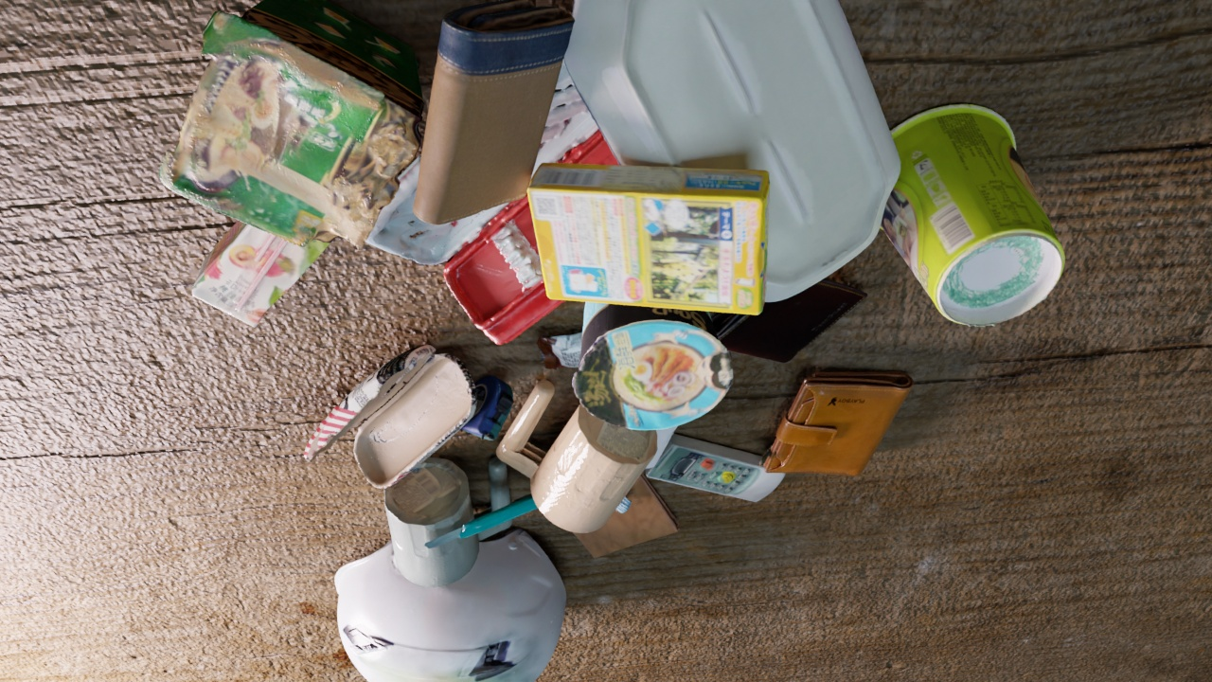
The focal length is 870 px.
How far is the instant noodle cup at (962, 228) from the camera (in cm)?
58.3
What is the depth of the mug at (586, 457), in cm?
78.2
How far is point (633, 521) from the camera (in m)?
0.892
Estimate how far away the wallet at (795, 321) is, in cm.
68.2
